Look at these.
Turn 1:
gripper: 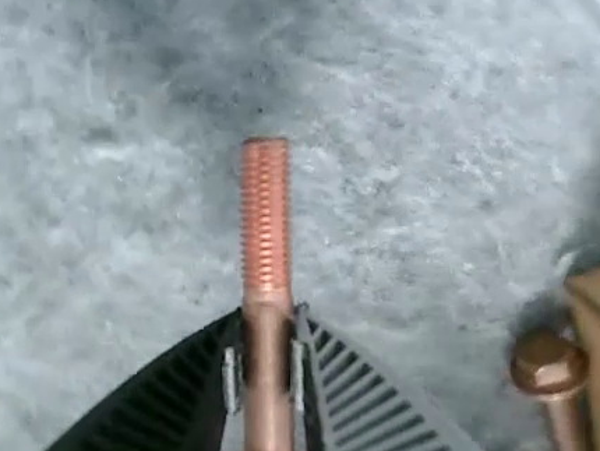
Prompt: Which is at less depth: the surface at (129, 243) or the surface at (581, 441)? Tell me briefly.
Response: The surface at (129, 243) sits closer.

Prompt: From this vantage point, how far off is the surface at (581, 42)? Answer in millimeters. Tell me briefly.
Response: About 159 millimeters from the camera.

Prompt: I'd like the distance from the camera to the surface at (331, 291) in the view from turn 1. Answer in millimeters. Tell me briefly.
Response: It's roughly 169 millimeters from the lens.

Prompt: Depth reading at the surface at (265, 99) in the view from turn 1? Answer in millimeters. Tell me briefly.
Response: About 151 millimeters.

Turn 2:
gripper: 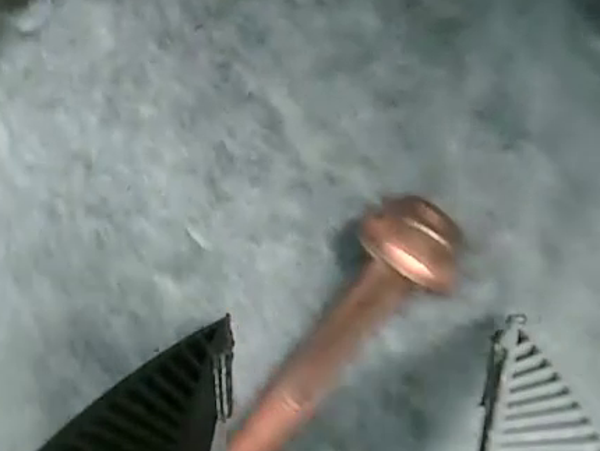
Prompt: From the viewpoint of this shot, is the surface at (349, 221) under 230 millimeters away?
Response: yes

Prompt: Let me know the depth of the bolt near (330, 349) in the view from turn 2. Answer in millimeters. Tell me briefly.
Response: Depth: 135 millimeters.

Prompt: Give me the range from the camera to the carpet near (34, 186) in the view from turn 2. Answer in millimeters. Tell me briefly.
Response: About 135 millimeters.

